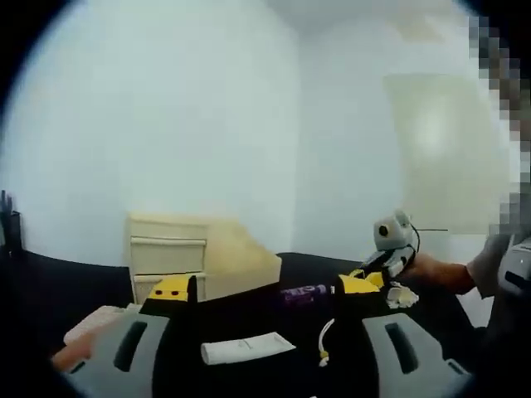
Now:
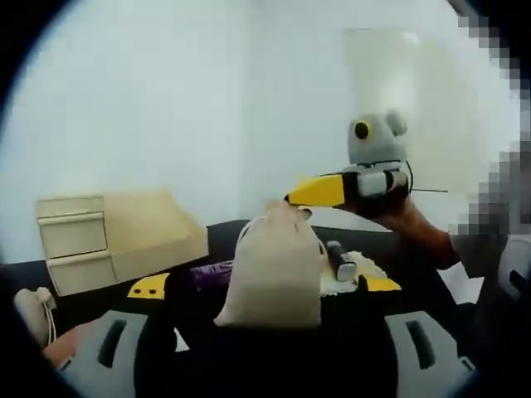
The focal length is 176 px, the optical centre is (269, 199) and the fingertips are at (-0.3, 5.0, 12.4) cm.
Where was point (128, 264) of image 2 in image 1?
[216, 285]
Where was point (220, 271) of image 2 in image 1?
[303, 294]
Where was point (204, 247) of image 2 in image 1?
[277, 274]
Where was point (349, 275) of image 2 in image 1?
[395, 296]
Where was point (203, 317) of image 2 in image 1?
[300, 328]
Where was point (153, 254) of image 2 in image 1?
[240, 277]
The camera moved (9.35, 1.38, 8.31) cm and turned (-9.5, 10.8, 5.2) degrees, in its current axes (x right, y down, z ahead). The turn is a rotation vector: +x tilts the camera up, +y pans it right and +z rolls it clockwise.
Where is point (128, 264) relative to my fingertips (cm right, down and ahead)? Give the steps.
Match in image 1: (216, 285)
Lens distortion: too large to triangulate
Estimated depth ≈ 20.3 cm
Right of the camera ≈ -23.0 cm
Down from the camera ≈ 10.6 cm
From the fingertips = (right, down, depth) − fingertips = (-23.0, 10.6, 20.3) − (-0.3, 5.0, 12.4) = (-22.7, 5.6, 7.9) cm
Between the fingers? no
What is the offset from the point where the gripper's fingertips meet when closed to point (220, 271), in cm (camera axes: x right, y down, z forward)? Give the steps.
Match in image 1: (303, 294)
Lens distortion: too large to triangulate
Estimated depth ≈ 23.8 cm
Right of the camera ≈ -7.2 cm
Down from the camera ≈ 10.6 cm
From the fingertips = (right, down, depth) − fingertips = (-7.2, 10.6, 23.8) − (-0.3, 5.0, 12.4) = (-6.9, 5.6, 11.4) cm
Between the fingers? no
